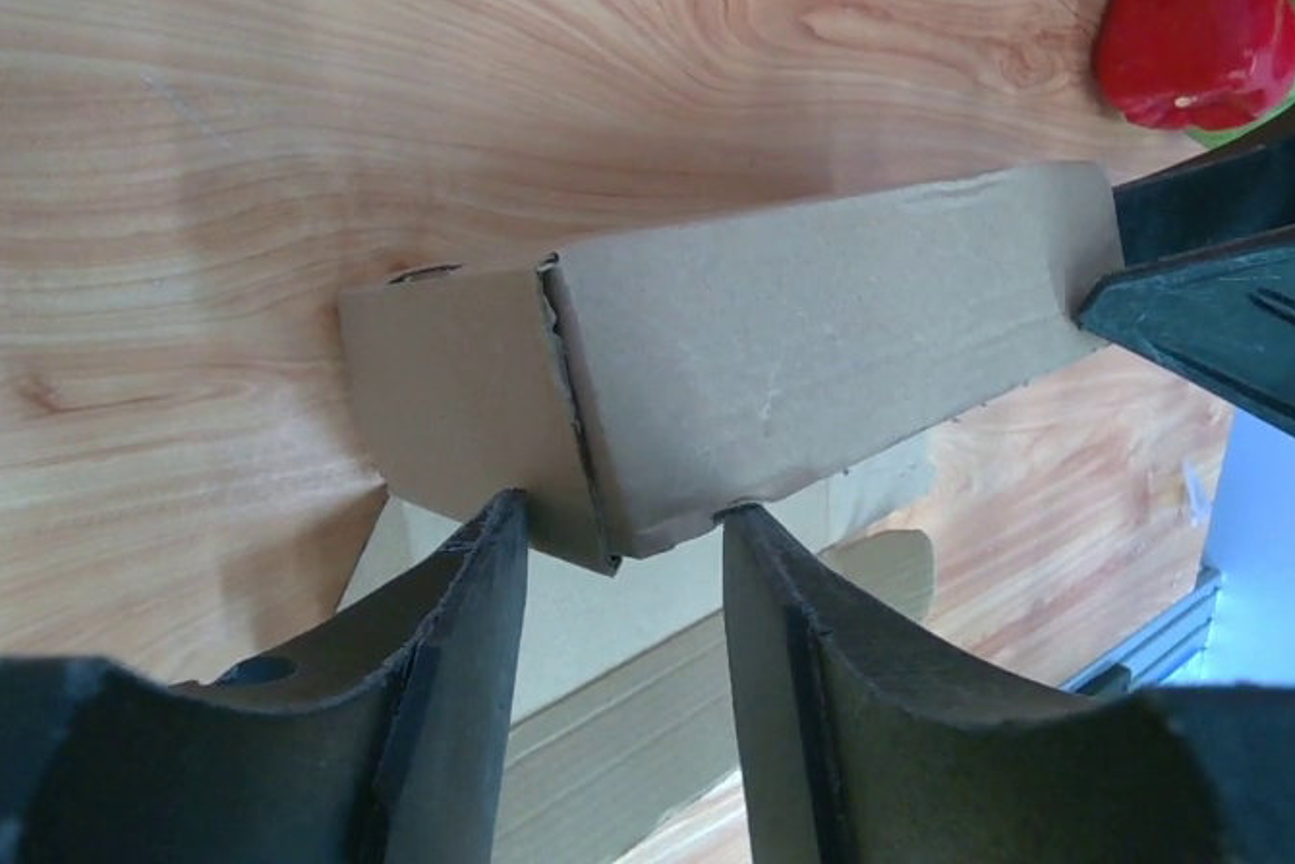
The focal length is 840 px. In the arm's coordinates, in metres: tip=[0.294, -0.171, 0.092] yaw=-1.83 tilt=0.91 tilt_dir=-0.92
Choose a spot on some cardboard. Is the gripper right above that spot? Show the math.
Cardboard: at (660, 375)
Going straight down, the gripper lands at: (623, 505)
Offset right in the image ≈ -0.004 m
Offset up in the image ≈ 0.026 m
Image right, in the arm's axes = (cos(yaw), sin(yaw)) = (cos(-1.83), sin(-1.83)) = (-0.256, -0.967)
Image up, in the arm's axes = (-sin(yaw), cos(yaw)) = (0.967, -0.256)
Move = offset right · image right + offset up · image up = -0.004 · (-0.256, -0.967) + 0.026 · (0.967, -0.256) = (0.026, -0.003) m
Goal = tip + move = (0.294, -0.171) + (0.026, -0.003) = (0.320, -0.174) m
Length of the move = √(0.026² + (-0.003)²) = 0.026 m
Lined up (within 0.02 m)? 0.026 ≥ 0.02, so no
